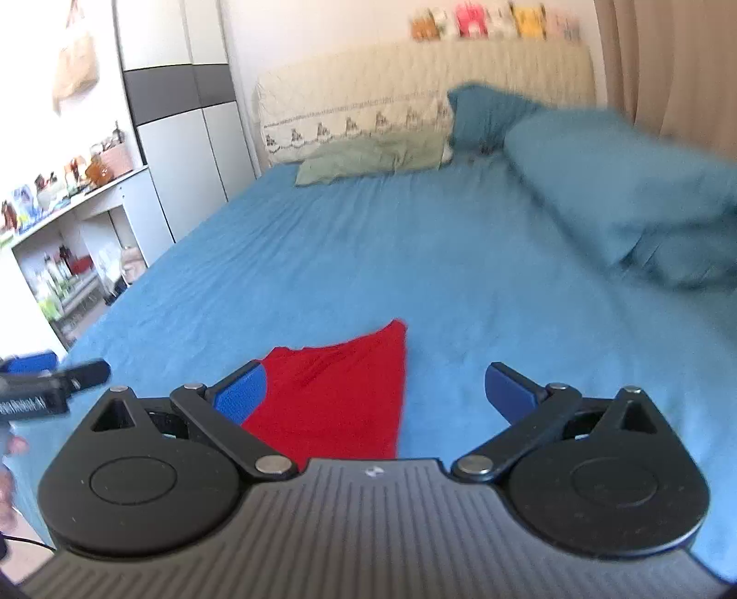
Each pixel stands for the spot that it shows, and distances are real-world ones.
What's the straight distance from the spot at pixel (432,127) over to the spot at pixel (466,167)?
Roughly 33 cm.
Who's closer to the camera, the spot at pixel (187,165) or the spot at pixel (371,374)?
The spot at pixel (371,374).
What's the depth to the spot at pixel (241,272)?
Roughly 83 cm.
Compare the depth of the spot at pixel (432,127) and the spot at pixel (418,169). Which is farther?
The spot at pixel (432,127).
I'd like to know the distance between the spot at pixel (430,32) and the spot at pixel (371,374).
Roughly 165 cm.
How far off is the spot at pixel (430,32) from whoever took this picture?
Roughly 131 cm.
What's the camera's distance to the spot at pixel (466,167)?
Roughly 134 cm.
